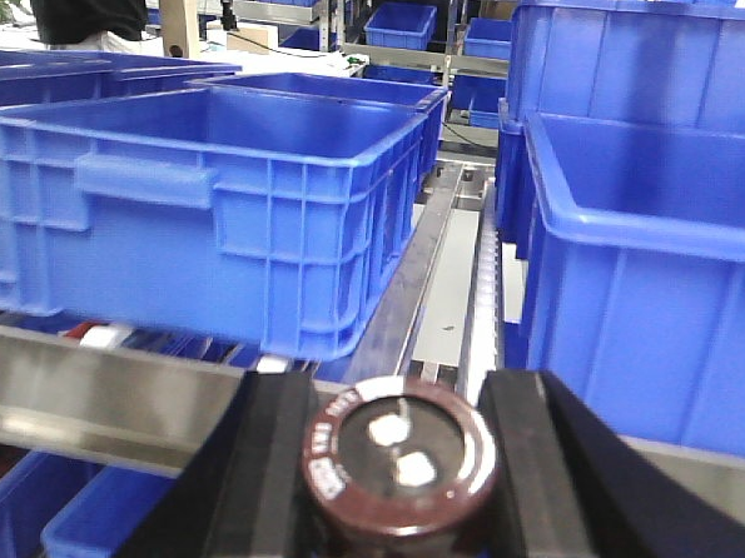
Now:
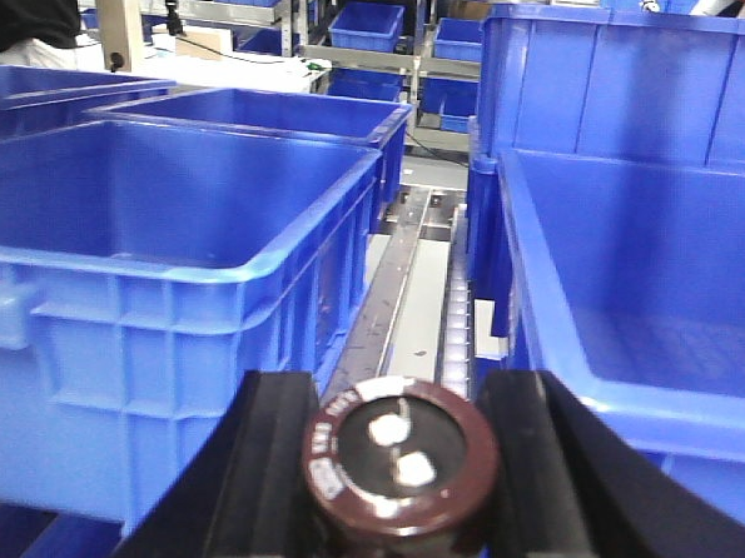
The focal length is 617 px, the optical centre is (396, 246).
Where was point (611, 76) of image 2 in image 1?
[618, 54]
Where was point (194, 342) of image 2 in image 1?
[318, 209]
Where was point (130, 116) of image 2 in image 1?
[222, 86]
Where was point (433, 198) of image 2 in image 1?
[466, 172]
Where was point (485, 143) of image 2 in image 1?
[513, 111]
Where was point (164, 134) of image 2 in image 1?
[251, 99]
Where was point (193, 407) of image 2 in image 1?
[315, 255]
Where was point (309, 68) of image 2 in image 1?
[349, 61]
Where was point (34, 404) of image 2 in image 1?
[205, 255]
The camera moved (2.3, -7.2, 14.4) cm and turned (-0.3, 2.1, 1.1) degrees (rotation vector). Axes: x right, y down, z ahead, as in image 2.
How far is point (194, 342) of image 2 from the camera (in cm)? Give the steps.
In image 1: (318, 209)
Lens distortion: small
Without the rotation = (318, 209) rotated by (0.3, -2.1, -1.1) degrees = (294, 207)
Disparity in y = 207 - 342 = -135 px
Pixels from centre = 207 - 246 = -39 px
Depth = (focal length * move down - pixels from centre * move ahead) / disparity = (617 * (-7.2) - (-39) * 14.4) / (-135) = (-4442.4 - (-561.6)) / (-135) = -3880.8 / (-135) = 28.7 cm
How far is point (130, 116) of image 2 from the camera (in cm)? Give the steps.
In image 1: (222, 86)
Lens distortion: small
Without the rotation = (222, 86) rotated by (0.3, -2.1, -1.1) degrees = (194, 84)
Disparity in x = 194 - 130 = 64 px
Pixels from centre = 194 - 396 = -202 px
Depth = (focal length * move right - pixels from centre * move ahead) / disparity = (617 * 2.3 - (-202) * 14.4) / 64 = (1419.1 - (-2908.8)) / 64 = 4327.9 / 64 = 67.6 cm
